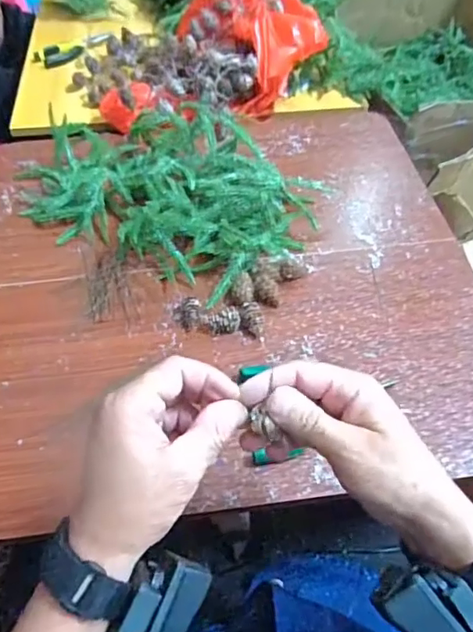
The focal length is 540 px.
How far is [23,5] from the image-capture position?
1.312m

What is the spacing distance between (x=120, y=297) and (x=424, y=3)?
1.266 m

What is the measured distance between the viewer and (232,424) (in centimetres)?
32.8

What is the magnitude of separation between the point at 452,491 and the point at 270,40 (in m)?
0.723

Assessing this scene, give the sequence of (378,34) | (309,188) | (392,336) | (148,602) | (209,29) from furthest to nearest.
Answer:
(378,34) > (209,29) > (309,188) > (392,336) > (148,602)

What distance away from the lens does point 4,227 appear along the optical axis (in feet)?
2.201

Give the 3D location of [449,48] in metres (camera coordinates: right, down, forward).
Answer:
(0.524, -0.656, 1.351)

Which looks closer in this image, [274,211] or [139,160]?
[274,211]

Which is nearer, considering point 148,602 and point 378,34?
point 148,602

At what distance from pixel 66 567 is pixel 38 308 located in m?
0.353

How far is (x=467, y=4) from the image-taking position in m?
1.373

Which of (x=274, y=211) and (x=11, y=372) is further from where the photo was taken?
(x=274, y=211)

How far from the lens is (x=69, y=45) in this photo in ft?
3.311

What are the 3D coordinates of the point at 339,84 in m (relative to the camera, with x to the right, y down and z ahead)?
(0.178, -0.399, 0.942)

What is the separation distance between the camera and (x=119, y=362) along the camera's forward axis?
0.544 m

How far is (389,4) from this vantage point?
140.4cm

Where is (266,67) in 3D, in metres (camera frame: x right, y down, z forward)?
(0.046, -0.375, 0.825)

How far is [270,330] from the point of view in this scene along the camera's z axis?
57.4 cm

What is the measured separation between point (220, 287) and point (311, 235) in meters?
0.143

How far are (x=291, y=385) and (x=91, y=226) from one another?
40.3 cm

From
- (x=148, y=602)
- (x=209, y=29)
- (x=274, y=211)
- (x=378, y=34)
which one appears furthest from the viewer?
(x=378, y=34)

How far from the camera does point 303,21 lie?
2.737 ft

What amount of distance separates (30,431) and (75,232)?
0.260 metres
